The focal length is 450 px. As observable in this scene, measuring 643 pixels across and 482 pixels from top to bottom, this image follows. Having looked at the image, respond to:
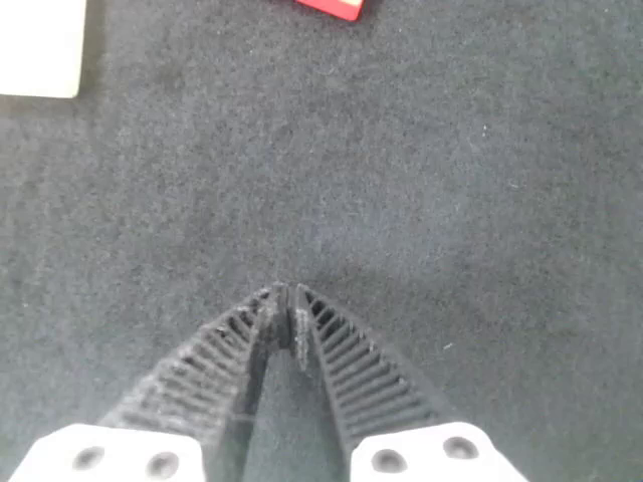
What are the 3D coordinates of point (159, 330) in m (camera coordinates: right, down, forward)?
(-0.050, 0.026, 0.130)

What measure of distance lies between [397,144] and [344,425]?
8.9 cm

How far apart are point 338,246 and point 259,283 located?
2.6 centimetres

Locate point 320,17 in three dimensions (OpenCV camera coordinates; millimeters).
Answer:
(-4, -70, 143)

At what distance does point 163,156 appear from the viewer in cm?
13.5

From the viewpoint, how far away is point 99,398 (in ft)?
0.418

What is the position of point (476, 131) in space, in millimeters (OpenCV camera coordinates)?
(46, -35, 145)

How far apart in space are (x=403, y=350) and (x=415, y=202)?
4.6cm

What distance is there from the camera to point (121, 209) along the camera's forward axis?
0.132 meters

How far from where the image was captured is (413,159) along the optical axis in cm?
14.2

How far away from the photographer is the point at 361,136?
14.1cm

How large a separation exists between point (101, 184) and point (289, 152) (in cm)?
5.5

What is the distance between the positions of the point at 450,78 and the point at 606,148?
2.19 inches

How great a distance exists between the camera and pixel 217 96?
13.8cm

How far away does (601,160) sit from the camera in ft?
0.483

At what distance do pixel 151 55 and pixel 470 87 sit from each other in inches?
3.91

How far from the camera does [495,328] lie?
5.49 inches

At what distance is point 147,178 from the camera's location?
134mm
